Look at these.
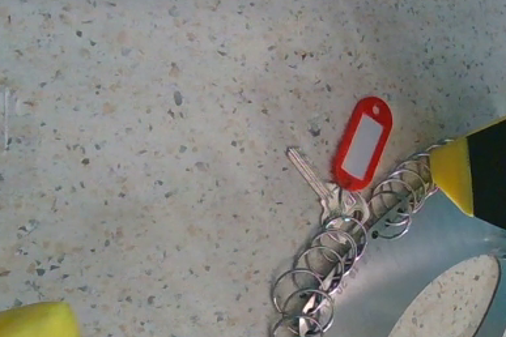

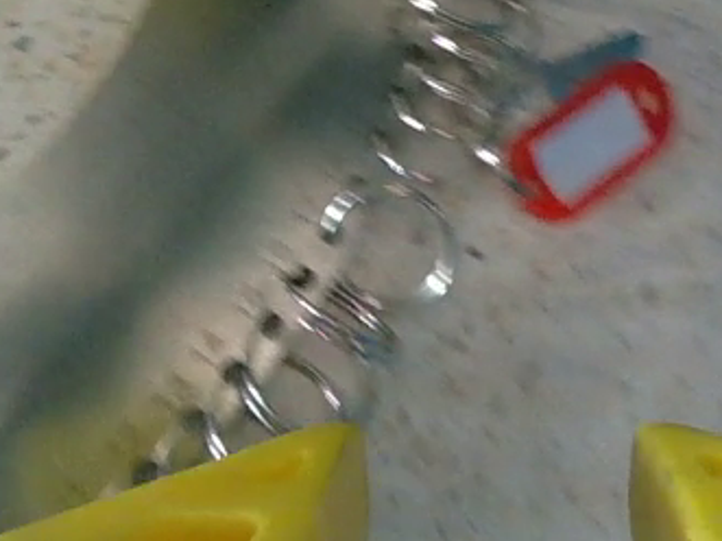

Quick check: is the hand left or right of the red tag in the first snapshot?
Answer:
left
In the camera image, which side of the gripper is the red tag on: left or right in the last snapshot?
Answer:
right
